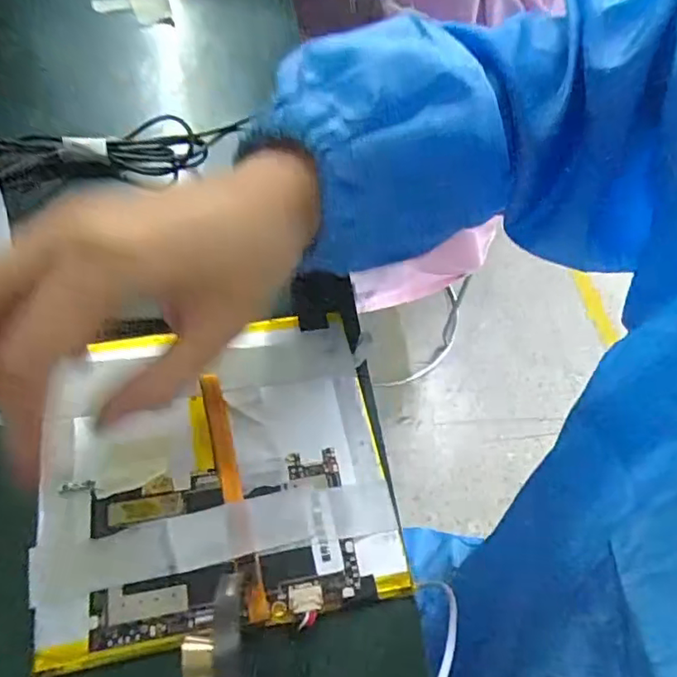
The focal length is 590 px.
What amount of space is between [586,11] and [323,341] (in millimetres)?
194

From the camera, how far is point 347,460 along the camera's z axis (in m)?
0.236

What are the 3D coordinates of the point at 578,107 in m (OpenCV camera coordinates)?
(0.112, -0.108, 0.276)

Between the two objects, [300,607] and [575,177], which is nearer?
[300,607]

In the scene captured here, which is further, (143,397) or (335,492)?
(335,492)

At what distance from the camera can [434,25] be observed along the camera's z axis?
0.256 meters

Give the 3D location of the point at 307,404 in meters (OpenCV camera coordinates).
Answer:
(-0.013, 0.028, 0.250)

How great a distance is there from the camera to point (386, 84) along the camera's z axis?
21.7cm

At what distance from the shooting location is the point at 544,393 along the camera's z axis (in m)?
1.098

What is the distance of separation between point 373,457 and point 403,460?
2.595 feet

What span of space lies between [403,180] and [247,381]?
0.105 m

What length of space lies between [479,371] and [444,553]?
764 millimetres

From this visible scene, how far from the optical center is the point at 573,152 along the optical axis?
29.6cm

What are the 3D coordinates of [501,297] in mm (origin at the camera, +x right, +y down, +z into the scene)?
(335, -83, 1202)

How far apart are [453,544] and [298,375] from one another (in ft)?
0.892

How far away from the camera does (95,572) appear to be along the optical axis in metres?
0.204

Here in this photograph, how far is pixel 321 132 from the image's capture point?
208 mm

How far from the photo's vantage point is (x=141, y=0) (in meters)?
0.407

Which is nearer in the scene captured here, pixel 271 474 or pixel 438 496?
pixel 271 474

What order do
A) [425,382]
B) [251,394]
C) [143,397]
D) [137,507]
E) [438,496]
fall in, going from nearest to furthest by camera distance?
1. [143,397]
2. [137,507]
3. [251,394]
4. [438,496]
5. [425,382]

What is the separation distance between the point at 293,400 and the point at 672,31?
21.9cm

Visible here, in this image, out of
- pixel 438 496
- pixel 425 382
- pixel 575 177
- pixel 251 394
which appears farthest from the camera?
pixel 425 382

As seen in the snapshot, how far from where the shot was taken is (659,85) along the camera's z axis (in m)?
0.255
